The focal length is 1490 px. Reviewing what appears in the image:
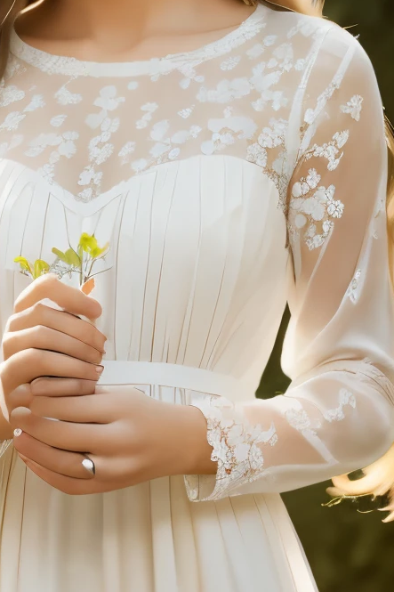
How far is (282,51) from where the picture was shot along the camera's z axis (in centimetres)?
216

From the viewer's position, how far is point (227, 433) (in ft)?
6.40

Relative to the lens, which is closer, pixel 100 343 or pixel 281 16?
pixel 100 343

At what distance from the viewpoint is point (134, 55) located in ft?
7.37

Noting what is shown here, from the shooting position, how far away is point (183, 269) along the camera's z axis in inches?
79.9

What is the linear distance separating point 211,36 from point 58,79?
0.80ft

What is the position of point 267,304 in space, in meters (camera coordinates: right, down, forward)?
(0.10, 0.01, 2.14)

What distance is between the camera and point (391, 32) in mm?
6121

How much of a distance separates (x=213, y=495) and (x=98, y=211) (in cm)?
43

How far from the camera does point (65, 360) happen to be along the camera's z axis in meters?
1.82

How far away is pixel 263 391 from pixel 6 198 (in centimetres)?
374

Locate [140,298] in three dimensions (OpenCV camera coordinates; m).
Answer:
(-0.08, 0.00, 2.05)

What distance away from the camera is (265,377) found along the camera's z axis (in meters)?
5.65

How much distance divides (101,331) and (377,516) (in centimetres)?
361

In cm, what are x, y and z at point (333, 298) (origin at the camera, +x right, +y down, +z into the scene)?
(19, 0, 210)

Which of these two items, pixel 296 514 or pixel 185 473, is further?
pixel 296 514

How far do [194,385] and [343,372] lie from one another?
21 centimetres

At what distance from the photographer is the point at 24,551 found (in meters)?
2.04

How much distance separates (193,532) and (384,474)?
529mm

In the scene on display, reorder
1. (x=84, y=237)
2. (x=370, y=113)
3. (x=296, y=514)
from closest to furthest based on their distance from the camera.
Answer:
(x=84, y=237), (x=370, y=113), (x=296, y=514)

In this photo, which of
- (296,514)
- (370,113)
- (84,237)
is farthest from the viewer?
(296,514)

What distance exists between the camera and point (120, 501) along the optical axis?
80.6 inches
